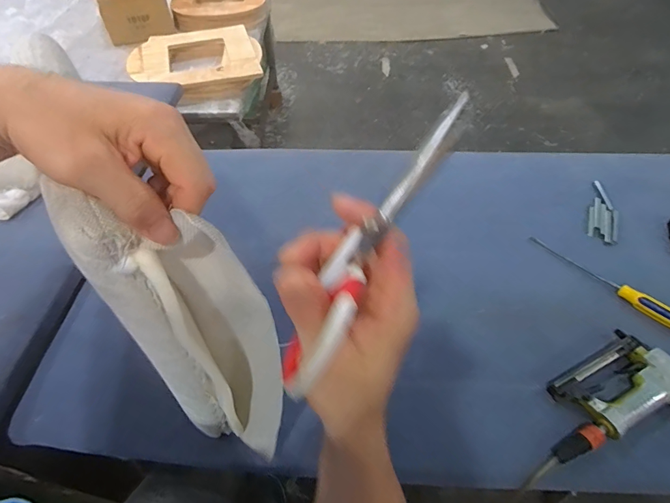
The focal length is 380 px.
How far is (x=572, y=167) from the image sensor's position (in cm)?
91.4

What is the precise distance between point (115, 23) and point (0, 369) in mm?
1558

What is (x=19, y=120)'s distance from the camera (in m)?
0.215

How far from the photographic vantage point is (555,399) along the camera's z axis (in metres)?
0.570

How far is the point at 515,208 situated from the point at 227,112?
992 mm

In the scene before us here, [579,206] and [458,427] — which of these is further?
[579,206]

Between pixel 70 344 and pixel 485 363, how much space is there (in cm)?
69.6

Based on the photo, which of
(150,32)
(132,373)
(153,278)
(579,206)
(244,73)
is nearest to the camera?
(153,278)

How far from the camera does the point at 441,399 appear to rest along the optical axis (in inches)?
24.92

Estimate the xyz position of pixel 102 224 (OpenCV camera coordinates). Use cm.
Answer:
(-14.6, -1.7, 24.0)

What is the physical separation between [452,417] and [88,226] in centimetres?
57.1

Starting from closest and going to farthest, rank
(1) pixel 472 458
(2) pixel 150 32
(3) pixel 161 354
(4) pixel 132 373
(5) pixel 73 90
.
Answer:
1. (5) pixel 73 90
2. (3) pixel 161 354
3. (1) pixel 472 458
4. (4) pixel 132 373
5. (2) pixel 150 32

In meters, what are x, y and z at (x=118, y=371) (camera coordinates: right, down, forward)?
(-0.345, 0.190, 0.608)

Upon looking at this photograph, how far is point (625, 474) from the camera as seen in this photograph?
55.6 centimetres

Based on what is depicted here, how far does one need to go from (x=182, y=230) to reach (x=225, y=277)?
0.223ft

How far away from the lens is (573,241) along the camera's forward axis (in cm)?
79.1

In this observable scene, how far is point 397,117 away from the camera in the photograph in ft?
7.926

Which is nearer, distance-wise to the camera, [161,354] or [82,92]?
[82,92]

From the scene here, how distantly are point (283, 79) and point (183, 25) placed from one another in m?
1.052

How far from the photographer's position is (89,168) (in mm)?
214

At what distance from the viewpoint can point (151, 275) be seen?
261 mm

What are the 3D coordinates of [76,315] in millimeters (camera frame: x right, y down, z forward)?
(-465, 114, 689)

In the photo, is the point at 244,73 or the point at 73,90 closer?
the point at 73,90
